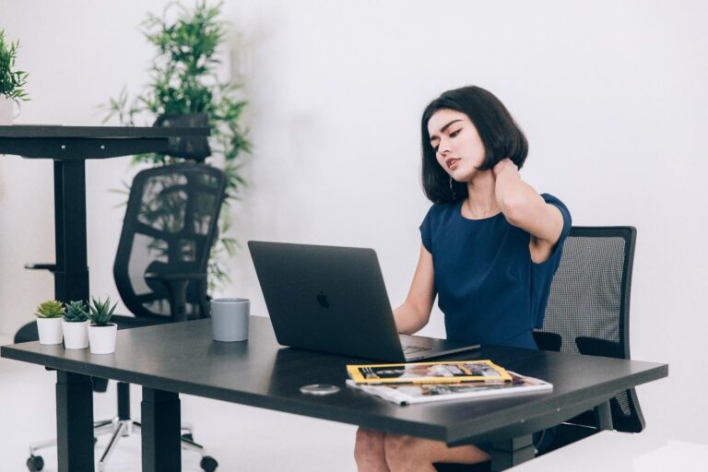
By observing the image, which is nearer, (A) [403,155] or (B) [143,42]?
(A) [403,155]

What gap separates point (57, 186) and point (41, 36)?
327 centimetres

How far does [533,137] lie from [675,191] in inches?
24.0

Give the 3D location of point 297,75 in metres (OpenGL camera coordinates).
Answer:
(-0.27, 0.77, -4.52)

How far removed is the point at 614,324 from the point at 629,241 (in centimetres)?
21

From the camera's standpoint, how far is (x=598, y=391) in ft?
5.01

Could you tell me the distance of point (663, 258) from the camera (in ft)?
11.0

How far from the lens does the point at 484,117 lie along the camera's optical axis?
2.20 meters

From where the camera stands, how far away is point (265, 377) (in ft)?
5.24

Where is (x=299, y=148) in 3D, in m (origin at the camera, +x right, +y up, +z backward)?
(-0.26, 0.42, -4.52)

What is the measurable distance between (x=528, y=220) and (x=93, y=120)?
4017mm

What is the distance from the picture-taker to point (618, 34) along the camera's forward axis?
3.42 meters

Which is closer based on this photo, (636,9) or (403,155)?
(636,9)

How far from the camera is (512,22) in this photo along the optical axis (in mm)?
3709

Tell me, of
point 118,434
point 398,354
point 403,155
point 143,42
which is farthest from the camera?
point 143,42

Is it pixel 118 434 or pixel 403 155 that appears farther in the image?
pixel 403 155

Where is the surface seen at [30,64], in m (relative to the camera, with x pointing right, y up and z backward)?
(-2.04, 1.09, -5.95)

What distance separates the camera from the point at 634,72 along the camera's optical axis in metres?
3.39

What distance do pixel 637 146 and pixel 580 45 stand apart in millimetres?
444

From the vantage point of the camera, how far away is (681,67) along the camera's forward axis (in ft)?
10.7

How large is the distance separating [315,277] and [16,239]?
15.6 ft

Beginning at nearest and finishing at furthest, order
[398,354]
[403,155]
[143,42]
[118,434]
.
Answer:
[398,354]
[118,434]
[403,155]
[143,42]

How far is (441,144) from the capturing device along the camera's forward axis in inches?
87.0
